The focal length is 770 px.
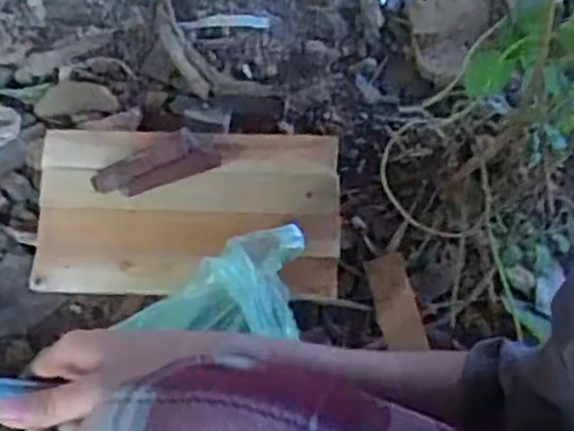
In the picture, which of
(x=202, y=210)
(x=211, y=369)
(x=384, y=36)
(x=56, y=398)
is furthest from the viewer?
(x=384, y=36)

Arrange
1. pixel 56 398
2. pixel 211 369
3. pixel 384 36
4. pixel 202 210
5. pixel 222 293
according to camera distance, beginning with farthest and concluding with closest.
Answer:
pixel 384 36 > pixel 202 210 > pixel 222 293 > pixel 56 398 > pixel 211 369

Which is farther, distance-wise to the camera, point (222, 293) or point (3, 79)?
point (3, 79)

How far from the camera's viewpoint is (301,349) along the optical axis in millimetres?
472

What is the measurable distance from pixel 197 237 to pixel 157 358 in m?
0.390

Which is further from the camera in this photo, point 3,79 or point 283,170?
point 3,79

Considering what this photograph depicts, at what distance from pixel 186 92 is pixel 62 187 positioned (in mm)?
249

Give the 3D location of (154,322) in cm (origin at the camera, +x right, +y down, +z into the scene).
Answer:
(-11.9, 9.6, 69.2)

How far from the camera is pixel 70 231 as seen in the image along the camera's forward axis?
0.831m

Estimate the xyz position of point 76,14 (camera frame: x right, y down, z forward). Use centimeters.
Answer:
(-30.6, -29.2, 112.3)

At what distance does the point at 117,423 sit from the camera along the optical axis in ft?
1.016

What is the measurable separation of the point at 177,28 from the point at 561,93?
0.566 metres

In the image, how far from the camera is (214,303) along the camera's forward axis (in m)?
0.708

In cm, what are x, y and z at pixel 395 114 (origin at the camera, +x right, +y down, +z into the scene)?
(14.3, -13.4, 101.8)

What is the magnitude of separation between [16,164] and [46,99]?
10.4 centimetres

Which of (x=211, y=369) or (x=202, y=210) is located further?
(x=202, y=210)

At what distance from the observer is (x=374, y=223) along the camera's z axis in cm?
91.4

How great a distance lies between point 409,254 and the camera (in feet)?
2.921

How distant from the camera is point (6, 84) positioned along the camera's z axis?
103.6 centimetres

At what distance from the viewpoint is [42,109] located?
3.303ft

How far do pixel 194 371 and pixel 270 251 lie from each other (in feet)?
1.208

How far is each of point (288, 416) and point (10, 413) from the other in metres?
0.179

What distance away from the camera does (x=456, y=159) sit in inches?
31.31
